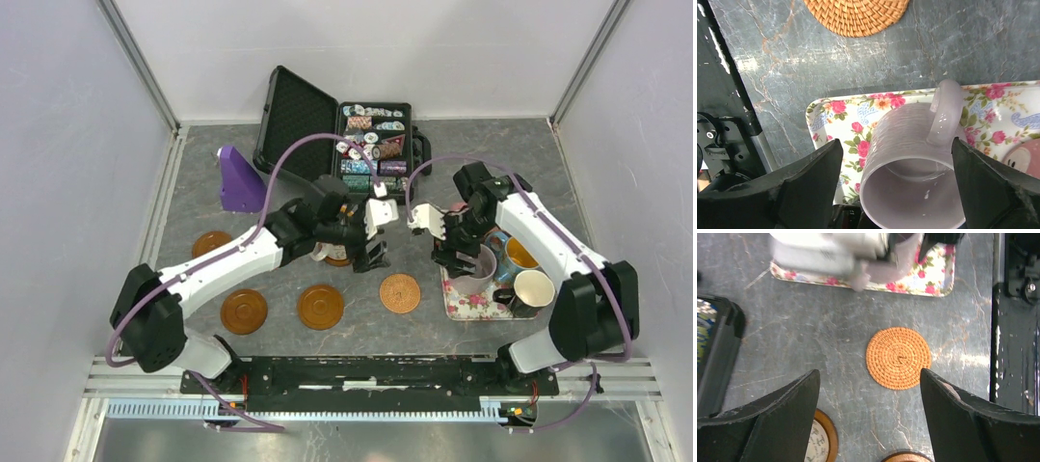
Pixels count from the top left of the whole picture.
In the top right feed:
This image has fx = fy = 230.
(1) Along the gripper's pointing direction, would the floral tray located at (1015, 104) lie beyond a 3.8 centimetres advance?
Solution: yes
(2) From where this photo was taken, how far away is the lilac mug located at (911, 170)?
Solution: 26.5 centimetres
(3) Estimate how far the floral tray located at (1015, 104) sits to the left or right of the gripper tips.
Solution: 11.8 centimetres to the right
